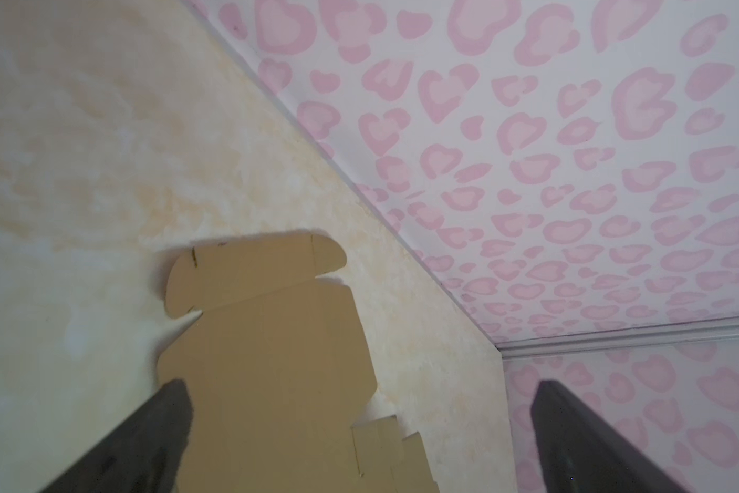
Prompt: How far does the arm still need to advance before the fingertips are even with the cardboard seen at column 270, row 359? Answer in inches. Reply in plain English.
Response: The along-axis distance from the fingertips to the cardboard seen at column 270, row 359 works out to 6.6 inches.

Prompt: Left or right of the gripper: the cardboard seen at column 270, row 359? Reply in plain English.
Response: To bring the tool in line with the cardboard seen at column 270, row 359, nudge it left.

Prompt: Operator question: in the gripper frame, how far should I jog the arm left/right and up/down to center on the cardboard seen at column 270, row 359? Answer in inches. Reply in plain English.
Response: The in-plane displacement from the gripper axis to the cardboard seen at column 270, row 359 amounts to 3.1 inches left and 7.1 inches down.

